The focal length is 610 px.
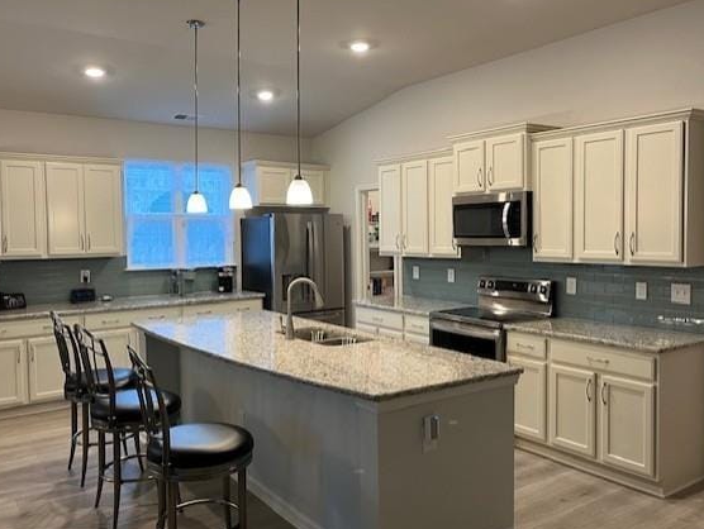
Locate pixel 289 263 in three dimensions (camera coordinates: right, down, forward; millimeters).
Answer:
(-648, -8, 6332)

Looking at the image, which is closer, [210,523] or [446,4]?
[210,523]

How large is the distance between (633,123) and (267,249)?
3761 mm

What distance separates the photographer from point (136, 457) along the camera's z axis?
3.86 metres

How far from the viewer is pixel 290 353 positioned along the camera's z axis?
10.2 ft

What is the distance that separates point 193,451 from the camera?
2591 mm

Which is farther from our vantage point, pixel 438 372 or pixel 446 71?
pixel 446 71

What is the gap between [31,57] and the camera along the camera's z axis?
4.53 metres

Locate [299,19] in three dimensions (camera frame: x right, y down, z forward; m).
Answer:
(-0.35, -1.63, 4.05)

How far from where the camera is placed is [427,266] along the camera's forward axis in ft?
19.1

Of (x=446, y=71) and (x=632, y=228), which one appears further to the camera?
(x=446, y=71)

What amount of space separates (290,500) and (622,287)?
259cm

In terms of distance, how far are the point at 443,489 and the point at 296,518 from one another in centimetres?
90

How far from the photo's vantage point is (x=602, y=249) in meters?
3.99

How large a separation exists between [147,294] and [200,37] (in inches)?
117

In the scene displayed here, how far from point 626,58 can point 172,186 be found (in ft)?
14.9

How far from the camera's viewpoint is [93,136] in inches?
235

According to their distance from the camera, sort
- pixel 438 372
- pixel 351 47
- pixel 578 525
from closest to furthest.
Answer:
pixel 438 372, pixel 578 525, pixel 351 47

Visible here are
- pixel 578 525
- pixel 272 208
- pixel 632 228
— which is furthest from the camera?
pixel 272 208

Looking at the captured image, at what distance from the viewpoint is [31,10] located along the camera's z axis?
380cm

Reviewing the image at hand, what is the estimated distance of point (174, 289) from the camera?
6.49 meters

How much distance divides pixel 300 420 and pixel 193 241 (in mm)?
4021

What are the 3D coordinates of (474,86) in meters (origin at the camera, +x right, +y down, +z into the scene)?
(1.04, -1.52, 5.20)
